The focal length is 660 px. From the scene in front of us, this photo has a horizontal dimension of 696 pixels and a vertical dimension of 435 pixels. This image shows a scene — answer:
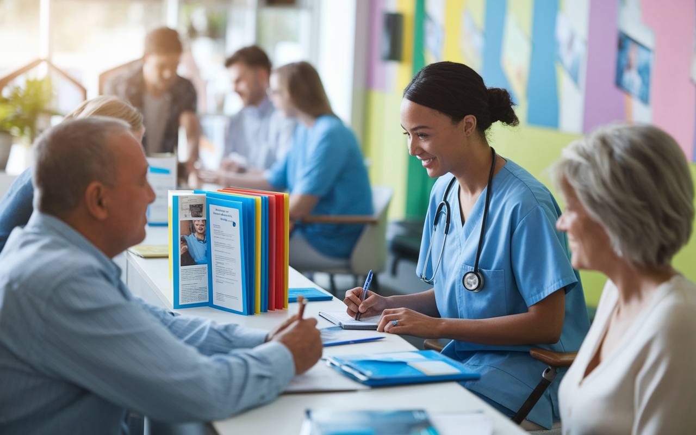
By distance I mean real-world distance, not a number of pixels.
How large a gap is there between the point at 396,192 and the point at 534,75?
2302mm

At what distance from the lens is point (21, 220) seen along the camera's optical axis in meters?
2.12

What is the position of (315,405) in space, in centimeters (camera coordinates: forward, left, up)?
(126, 6, -36)

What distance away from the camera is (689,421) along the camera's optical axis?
1.17 meters

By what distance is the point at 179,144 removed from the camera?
524cm

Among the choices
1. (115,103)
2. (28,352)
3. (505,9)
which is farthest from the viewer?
(505,9)

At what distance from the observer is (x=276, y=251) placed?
6.02ft

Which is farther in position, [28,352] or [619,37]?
[619,37]

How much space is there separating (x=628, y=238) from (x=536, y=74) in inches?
125

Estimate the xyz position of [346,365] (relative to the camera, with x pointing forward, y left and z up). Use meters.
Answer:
(1.44, 0.00, -0.32)

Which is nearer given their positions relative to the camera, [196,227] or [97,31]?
[196,227]

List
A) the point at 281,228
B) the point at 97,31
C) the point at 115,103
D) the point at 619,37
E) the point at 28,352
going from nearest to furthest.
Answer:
the point at 28,352 < the point at 281,228 < the point at 115,103 < the point at 619,37 < the point at 97,31

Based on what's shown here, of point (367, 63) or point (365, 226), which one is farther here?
point (367, 63)

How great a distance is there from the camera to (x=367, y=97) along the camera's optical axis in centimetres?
682

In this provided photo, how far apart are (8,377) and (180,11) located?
20.7 feet

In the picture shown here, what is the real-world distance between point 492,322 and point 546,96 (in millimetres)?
2670

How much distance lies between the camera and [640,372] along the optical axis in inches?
46.9

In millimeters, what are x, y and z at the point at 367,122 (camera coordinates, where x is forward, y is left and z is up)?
(6848, -199, 985)

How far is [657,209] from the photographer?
121 cm

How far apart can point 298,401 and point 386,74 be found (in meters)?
5.43

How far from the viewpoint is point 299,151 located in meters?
4.37

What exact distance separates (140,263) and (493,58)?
3196mm

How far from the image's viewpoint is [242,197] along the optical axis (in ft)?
5.74
